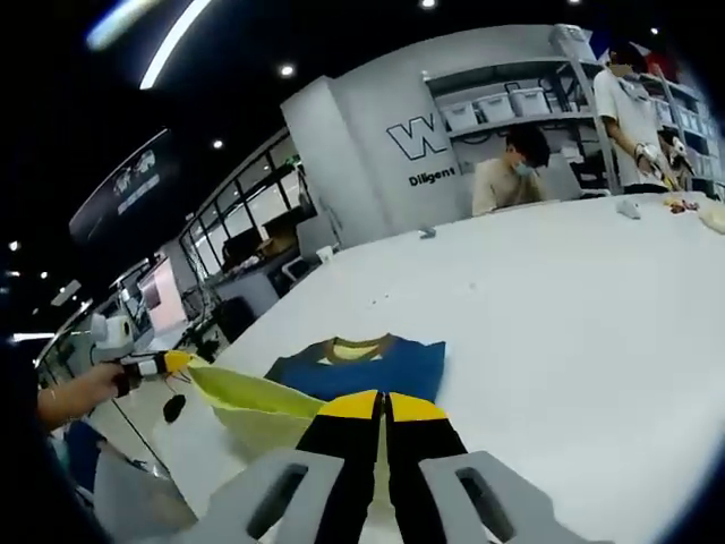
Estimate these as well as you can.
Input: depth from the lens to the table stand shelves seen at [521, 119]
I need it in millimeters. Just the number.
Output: 1330
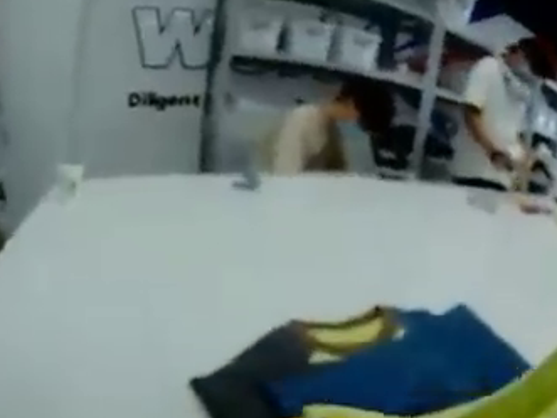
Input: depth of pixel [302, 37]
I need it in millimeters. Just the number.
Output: 2123
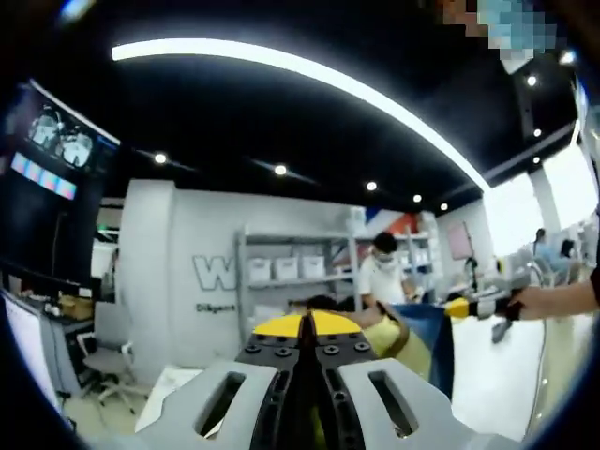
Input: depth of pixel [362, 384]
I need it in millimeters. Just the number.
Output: 45
